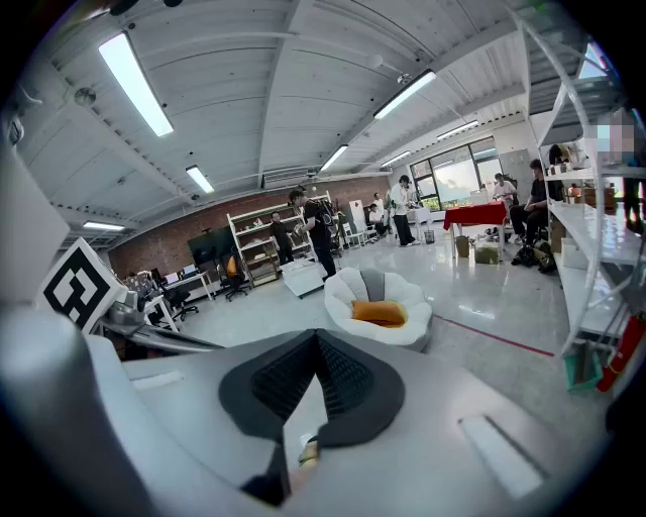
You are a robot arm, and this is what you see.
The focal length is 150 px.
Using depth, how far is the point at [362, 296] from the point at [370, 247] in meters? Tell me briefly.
Between the point at [362, 296] and the point at [370, 247], the distance is 3.20 m.

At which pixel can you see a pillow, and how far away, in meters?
[380, 312], 0.95 m

